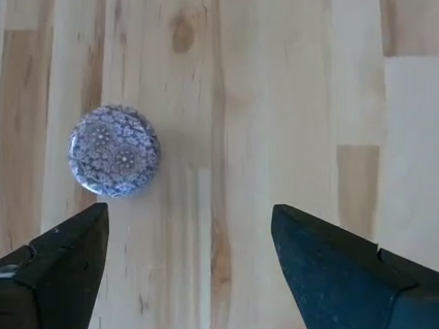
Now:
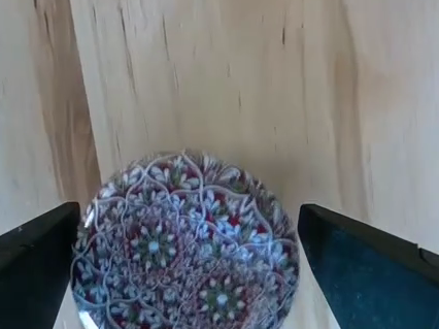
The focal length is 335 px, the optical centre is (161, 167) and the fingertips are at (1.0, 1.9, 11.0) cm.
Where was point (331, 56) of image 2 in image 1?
[213, 88]
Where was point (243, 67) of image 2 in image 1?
[173, 86]
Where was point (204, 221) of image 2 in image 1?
[120, 127]
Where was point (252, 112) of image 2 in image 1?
[174, 105]
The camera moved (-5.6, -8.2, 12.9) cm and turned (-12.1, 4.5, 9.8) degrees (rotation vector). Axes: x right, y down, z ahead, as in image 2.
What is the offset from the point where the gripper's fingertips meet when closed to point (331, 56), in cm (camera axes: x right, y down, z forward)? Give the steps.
In image 1: (213, 88)
Lens distortion: small
With the camera's turn undone = (213, 88) rotated by (12.1, -4.5, -9.8) degrees = (168, 3)
Parallax in x = 168 − 331 = -163 px
Pixels from centre = 168 − 161 = 7 px
Depth = (focal length × move right − pixels from centre × move ahead) / parallax = (335 × (-5.6) − 7 × 12.9) / (-163) = (-1876 − 90.3) / (-163) = -1966.3 / (-163) = 12.1 cm
Right of the camera = (x − centre x) × depth / focal length = (331 − 161) × 12.1 / 335 = 6.1 cm
Down from the camera = (y − centre y) × depth / focal length = (56 − 167) × 12.1 / 335 = -4.0 cm
From the fingertips = (right, down, depth) − fingertips = (6.1, -4.0, 12.1) − (1.0, 1.9, 11.0) = (5.1, -5.9, 1.1) cm
Between the fingers? no
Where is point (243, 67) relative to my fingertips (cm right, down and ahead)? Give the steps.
In image 1: (173, 86)
Lens distortion: small
With the camera's turn undone = (173, 86) rotated by (12.1, -4.5, -9.8) degrees = (125, 7)
Parallax in x = 125 − 243 = -118 px
Pixels from centre = 125 − 161 = -36 px
Depth = (focal length × move right − pixels from centre × move ahead) / parallax = (335 × (-5.6) − (-36) × 12.9) / (-118) = (-1876 − (-464.4)) / (-118) = -1411.6 / (-118) = 12.0 cm
Right of the camera = (x − centre x) × depth / focal length = (243 − 161) × 12.0 / 335 = 2.9 cm
Down from the camera = (y − centre y) × depth / focal length = (67 − 167) × 12.0 / 335 = -3.6 cm
From the fingertips = (right, down, depth) − fingertips = (2.9, -3.6, 12.0) − (1.0, 1.9, 11.0) = (1.9, -5.5, 1.0) cm
Between the fingers? no
